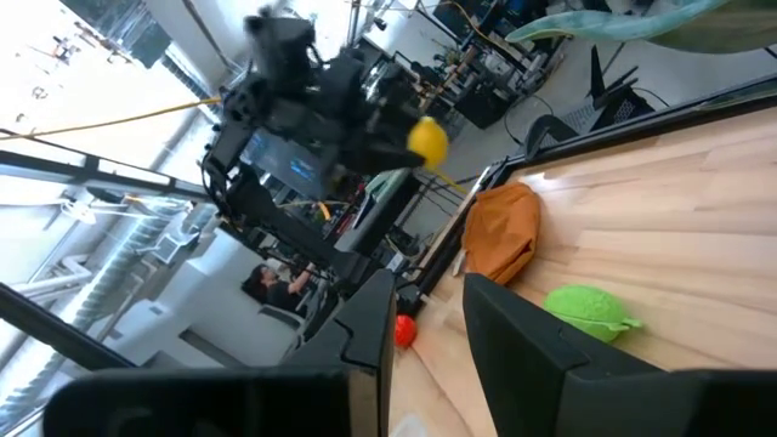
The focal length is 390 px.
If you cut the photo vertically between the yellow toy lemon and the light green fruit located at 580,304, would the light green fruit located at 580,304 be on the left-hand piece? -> no
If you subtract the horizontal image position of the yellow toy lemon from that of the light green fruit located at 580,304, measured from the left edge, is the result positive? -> yes
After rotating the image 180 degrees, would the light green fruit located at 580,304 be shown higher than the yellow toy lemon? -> yes
